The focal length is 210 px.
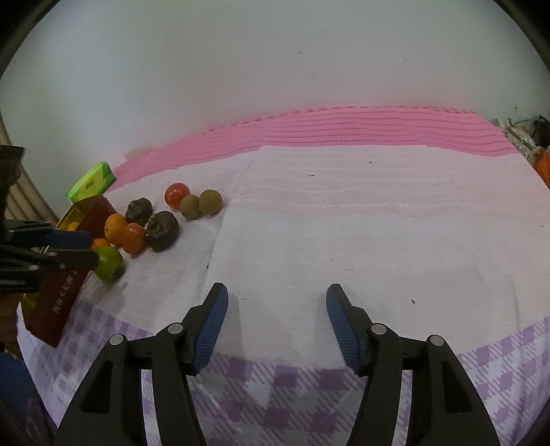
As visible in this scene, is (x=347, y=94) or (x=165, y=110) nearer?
(x=347, y=94)

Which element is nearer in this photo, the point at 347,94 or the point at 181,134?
the point at 347,94

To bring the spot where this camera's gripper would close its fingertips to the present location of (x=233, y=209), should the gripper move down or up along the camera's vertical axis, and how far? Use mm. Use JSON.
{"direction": "up", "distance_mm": 57}

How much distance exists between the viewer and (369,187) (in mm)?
181

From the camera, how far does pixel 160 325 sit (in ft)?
0.433

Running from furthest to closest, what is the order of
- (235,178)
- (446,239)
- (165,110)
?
1. (165,110)
2. (235,178)
3. (446,239)

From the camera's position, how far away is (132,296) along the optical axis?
15.6 centimetres

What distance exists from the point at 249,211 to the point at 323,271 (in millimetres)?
84

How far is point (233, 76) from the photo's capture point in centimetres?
31.5

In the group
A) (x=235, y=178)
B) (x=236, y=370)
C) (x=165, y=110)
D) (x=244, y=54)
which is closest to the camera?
(x=236, y=370)

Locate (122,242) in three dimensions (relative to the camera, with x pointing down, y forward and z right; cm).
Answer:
(1.1, 17.9, -15.8)

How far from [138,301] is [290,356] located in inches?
5.41

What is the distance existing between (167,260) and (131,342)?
11.9cm

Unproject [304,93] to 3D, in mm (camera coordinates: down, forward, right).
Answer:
(-257, 328, 53)

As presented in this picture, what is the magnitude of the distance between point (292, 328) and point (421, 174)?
7.70 inches

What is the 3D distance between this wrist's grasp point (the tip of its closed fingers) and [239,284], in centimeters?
2.8

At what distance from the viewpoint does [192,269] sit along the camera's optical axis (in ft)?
0.531

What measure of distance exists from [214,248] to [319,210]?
0.296ft

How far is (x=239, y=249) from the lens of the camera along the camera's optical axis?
0.156 meters

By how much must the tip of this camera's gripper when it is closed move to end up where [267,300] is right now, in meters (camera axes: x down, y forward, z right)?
(0.007, 0.002, -0.006)

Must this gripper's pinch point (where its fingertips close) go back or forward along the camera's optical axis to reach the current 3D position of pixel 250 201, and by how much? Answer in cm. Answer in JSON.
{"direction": "forward", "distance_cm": 6.3}

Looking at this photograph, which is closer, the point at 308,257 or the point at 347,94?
the point at 308,257

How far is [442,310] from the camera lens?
0.311ft

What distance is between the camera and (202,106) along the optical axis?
365 mm

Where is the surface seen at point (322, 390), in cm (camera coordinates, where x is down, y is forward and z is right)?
(8.4, 8.7, 2.5)

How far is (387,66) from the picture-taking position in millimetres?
254

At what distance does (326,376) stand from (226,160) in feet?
0.905
